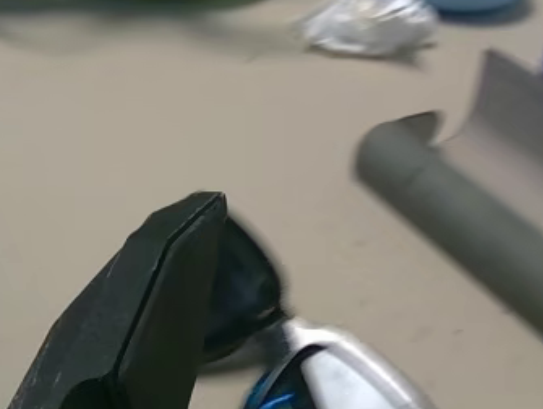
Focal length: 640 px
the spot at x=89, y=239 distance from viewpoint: 244 millimeters.
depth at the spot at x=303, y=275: 246 millimeters.
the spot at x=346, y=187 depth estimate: 291 millimeters.
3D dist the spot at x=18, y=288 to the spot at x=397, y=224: 150 millimeters.
